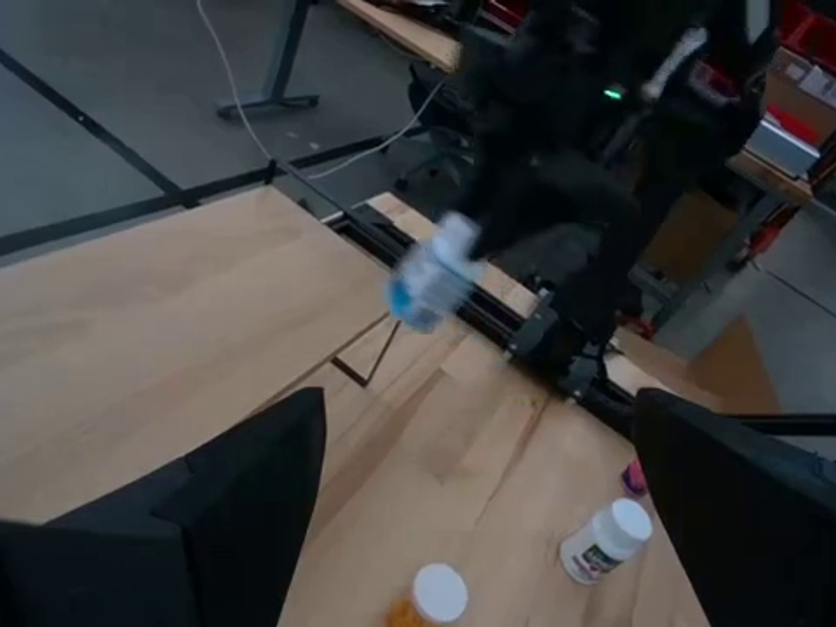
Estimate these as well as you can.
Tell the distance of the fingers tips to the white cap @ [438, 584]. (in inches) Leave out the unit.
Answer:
15.0
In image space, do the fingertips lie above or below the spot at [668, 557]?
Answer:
above
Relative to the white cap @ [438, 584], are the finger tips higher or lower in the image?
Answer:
higher
